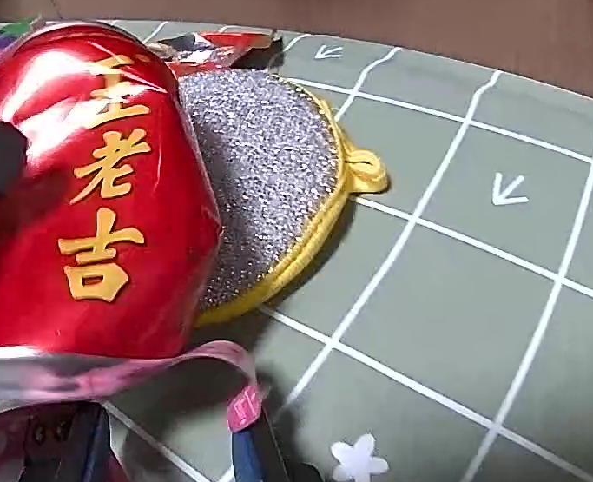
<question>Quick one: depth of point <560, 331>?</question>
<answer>around 13.3 centimeters</answer>
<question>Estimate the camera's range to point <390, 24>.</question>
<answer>around 23.3 centimeters</answer>
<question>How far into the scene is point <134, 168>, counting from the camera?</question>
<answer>around 11.4 centimeters</answer>
